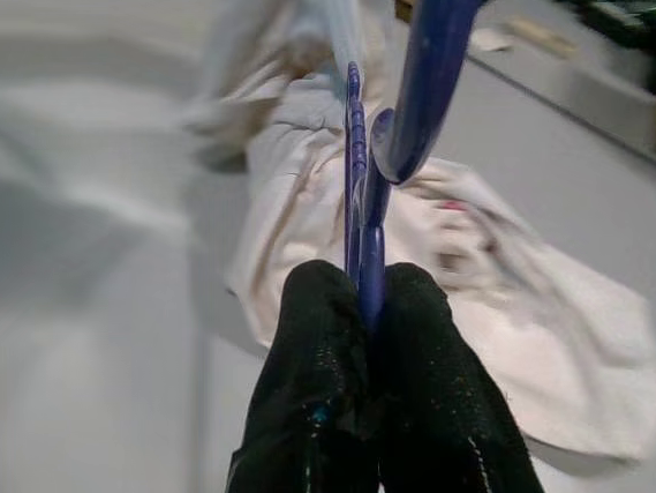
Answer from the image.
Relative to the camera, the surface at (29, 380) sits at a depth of 20.0 centimeters.
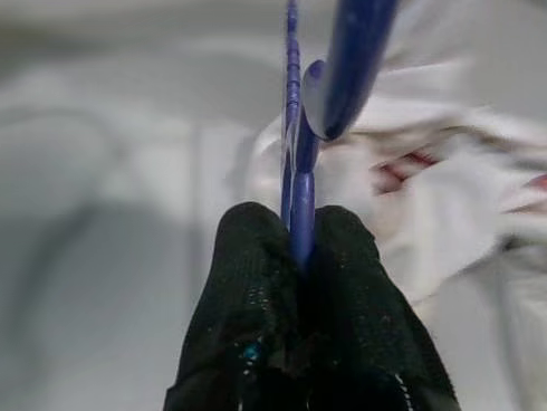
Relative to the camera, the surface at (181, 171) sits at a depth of 25.5 centimeters.
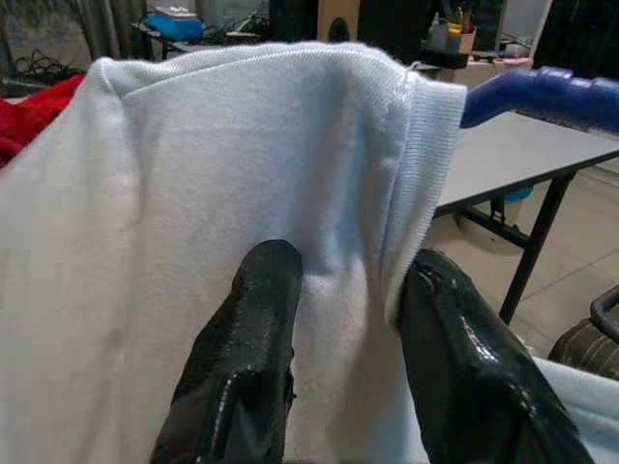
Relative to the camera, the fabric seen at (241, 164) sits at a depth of 9.8 centimeters.
